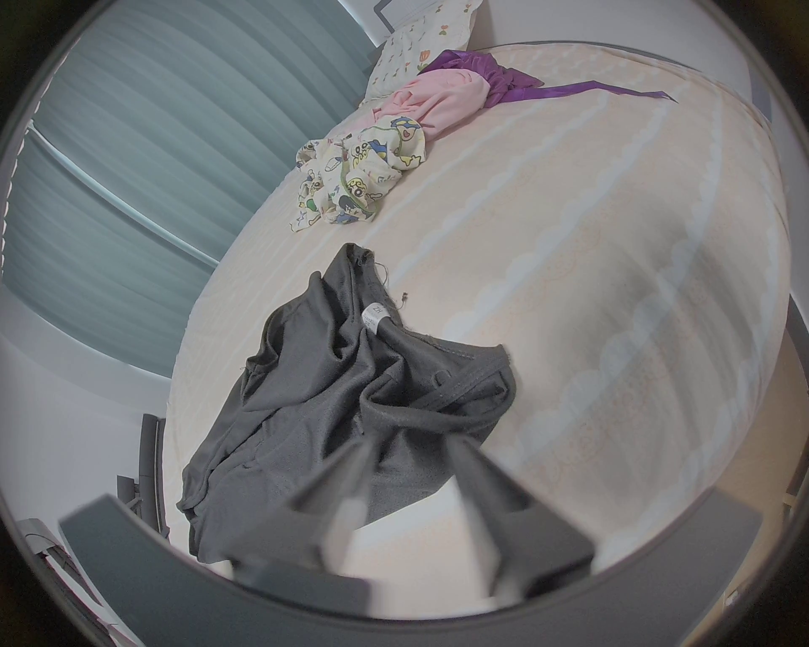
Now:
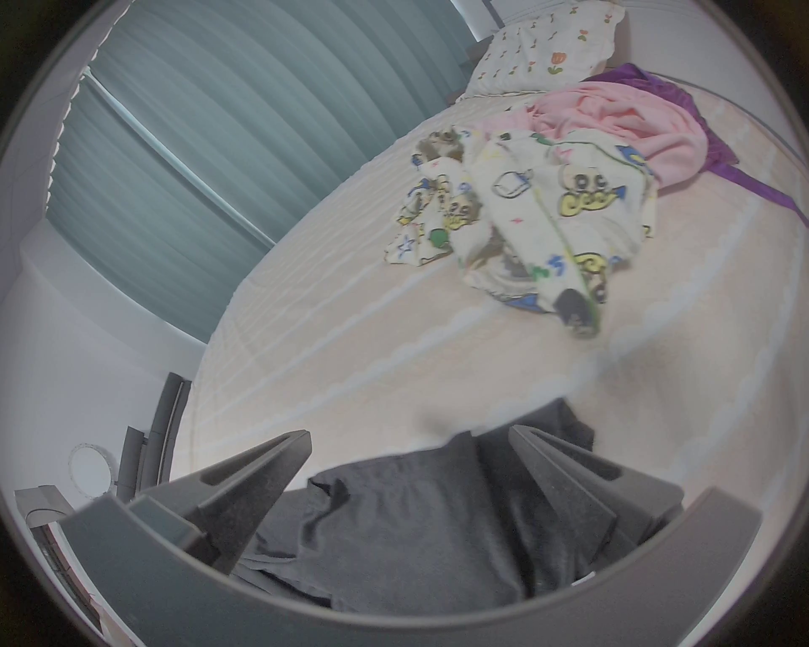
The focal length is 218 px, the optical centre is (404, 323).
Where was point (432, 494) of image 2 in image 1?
[302, 309]
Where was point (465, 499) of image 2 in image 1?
[312, 300]
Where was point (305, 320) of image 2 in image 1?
[249, 289]
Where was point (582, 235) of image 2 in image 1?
[353, 173]
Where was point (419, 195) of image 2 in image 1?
[306, 185]
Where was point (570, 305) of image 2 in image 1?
[348, 204]
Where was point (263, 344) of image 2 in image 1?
[222, 323]
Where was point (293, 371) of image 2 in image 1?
[244, 319]
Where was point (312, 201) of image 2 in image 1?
[247, 216]
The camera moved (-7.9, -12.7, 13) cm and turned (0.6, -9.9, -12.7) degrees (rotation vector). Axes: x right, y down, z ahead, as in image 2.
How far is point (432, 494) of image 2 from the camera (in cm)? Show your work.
Same point in image 1: (302, 309)
Lens distortion: too large to triangulate
Depth ≈ 10.3 cm
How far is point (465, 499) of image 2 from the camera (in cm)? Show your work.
Same point in image 1: (312, 300)
Lens distortion: too large to triangulate
Depth ≈ 9.1 cm
